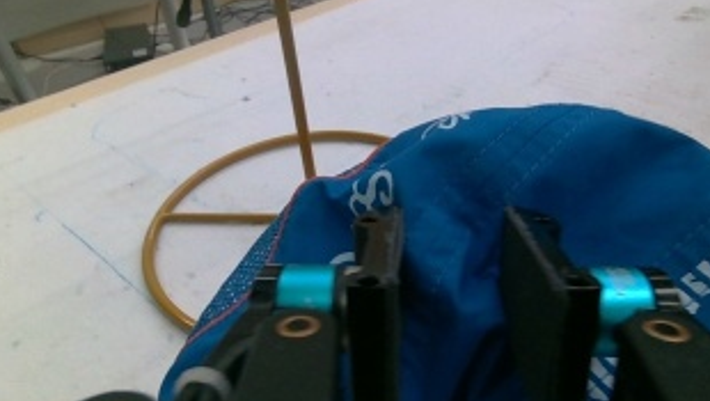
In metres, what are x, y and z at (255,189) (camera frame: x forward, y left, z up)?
(0.279, 0.053, 0.006)

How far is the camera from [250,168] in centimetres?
29.6

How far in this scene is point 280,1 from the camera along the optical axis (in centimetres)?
18.8

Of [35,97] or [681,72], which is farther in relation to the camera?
[35,97]

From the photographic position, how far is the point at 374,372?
3.03 inches

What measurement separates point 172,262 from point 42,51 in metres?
2.503

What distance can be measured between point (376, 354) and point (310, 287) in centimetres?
1.5

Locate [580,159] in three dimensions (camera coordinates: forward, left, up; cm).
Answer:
(12.2, -5.7, 1.1)

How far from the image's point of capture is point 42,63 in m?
2.266

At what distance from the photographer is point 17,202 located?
0.286 meters

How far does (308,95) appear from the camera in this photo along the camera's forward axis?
0.367m

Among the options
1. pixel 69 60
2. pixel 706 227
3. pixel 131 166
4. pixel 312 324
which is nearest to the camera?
pixel 312 324

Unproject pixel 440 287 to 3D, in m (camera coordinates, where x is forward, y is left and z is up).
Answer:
(0.097, -0.017, -0.017)

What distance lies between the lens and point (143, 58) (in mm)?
2146

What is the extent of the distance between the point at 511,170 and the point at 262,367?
0.246ft

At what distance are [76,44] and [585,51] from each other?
249.2 centimetres

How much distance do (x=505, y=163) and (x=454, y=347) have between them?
0.045m

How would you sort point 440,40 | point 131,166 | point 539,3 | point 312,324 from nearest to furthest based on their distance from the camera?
point 312,324 < point 131,166 < point 440,40 < point 539,3

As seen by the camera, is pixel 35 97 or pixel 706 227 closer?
pixel 706 227

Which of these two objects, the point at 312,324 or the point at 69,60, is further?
the point at 69,60

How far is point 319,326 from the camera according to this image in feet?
0.224

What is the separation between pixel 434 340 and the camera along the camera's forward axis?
9.9 cm

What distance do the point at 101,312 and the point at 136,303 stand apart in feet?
0.045
